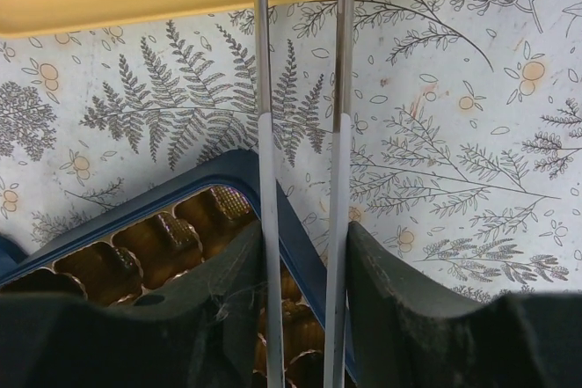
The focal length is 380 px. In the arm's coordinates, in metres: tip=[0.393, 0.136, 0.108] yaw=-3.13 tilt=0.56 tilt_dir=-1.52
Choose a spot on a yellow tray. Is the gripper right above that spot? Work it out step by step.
Yellow tray: at (19, 1)
Going straight down, the gripper lands at: (310, 159)
Error right in the picture: about -0.170 m
Error up in the picture: about 0.097 m
Picture right, in the arm's axes = (cos(yaw), sin(yaw)) = (cos(-3.13), sin(-3.13)) = (-1.000, -0.012)
Picture up, in the arm's axes = (-sin(yaw), cos(yaw)) = (0.012, -1.000)
Move = error right * picture right + error up * picture up = -0.170 * (-1.000, -0.012) + 0.097 * (0.012, -1.000) = (0.171, -0.095) m
New position = tip + move = (0.393, 0.136) + (0.171, -0.095) = (0.564, 0.041) m
Length of the move = sqrt(0.171^2 + (-0.095)^2) = 0.196 m
Lined up (within 0.02 m)? 0.196 >= 0.02, so no
